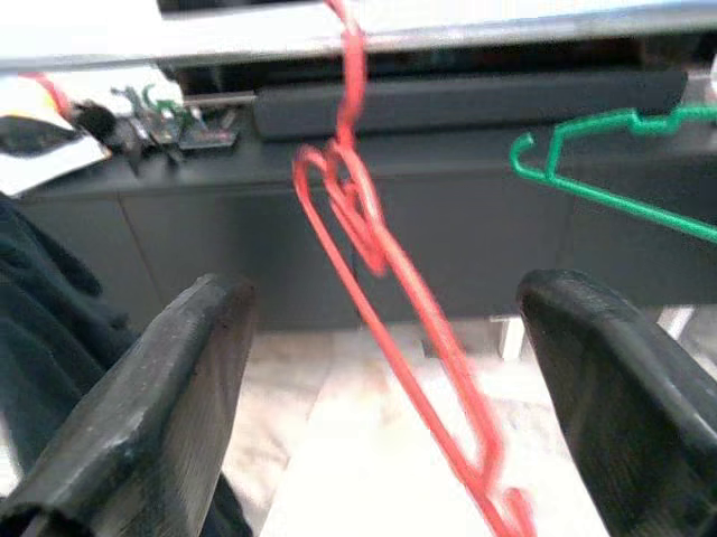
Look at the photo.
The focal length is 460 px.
(1) Distance between pixel (86, 194) and pixel (308, 436) please
I need it in meters. Return JSON.
Solution: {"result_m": 0.657}
(2) Judging from the image, how far is pixel (599, 309) from pixel (177, 339)? I need it in meters. Return JSON.
Solution: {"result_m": 0.067}
(3) i need the depth for pixel (599, 309)
I need it in meters. Return JSON.
Solution: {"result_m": 0.075}
(4) From this vantage point, how far off is pixel (418, 22)? I need it in meters. Return JSON.
Solution: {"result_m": 0.230}
(5) How far apart are pixel (87, 178) and pixel (418, 22) in real space, point to point? I need it in meters. Return JSON.
Solution: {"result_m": 0.769}
(6) Which object, pixel (308, 436) or pixel (177, 339), has more distance to the camera? Return JSON.
Solution: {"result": "pixel (308, 436)"}
(7) Would pixel (86, 194) be farther from the viewpoint than pixel (286, 478)? Return JSON.
Solution: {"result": false}
(8) For this image, determine the depth of pixel (87, 178). I need it in meters. Return JSON.
Solution: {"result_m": 0.800}
